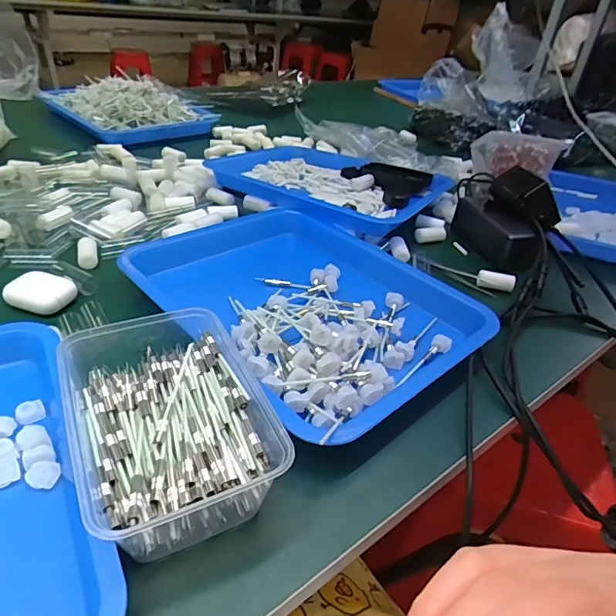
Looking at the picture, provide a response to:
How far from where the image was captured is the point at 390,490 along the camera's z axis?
1.102 feet

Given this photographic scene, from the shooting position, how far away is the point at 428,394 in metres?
0.374

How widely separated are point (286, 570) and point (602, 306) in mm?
458

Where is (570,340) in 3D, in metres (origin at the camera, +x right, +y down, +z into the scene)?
(0.289, 0.036, 0.511)

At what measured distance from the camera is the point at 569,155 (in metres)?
0.939

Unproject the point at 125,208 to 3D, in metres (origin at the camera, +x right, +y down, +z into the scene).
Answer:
(-0.242, -0.132, 0.617)

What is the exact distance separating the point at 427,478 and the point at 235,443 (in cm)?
15.1

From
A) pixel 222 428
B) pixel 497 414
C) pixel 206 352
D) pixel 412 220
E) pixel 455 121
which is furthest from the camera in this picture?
pixel 455 121

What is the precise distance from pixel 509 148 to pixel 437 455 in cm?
55.9

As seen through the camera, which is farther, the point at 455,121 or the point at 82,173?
the point at 455,121

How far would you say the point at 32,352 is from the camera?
1.267 feet

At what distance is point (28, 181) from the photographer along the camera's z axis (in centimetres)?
64.6

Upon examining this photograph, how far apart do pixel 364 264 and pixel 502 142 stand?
0.337m

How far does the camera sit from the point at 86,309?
0.439m

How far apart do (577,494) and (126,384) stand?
0.365 meters

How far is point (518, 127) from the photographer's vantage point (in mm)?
1029

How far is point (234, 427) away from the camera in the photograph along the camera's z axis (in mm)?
304

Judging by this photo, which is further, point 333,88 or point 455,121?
point 333,88

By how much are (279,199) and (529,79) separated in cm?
120.6

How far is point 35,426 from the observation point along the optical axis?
33.1 cm

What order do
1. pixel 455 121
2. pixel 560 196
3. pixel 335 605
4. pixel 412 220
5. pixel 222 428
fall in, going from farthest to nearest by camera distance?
pixel 455 121, pixel 560 196, pixel 412 220, pixel 335 605, pixel 222 428

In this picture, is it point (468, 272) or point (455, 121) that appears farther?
point (455, 121)

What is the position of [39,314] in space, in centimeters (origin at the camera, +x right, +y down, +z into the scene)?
(-25.2, 0.6, 43.7)
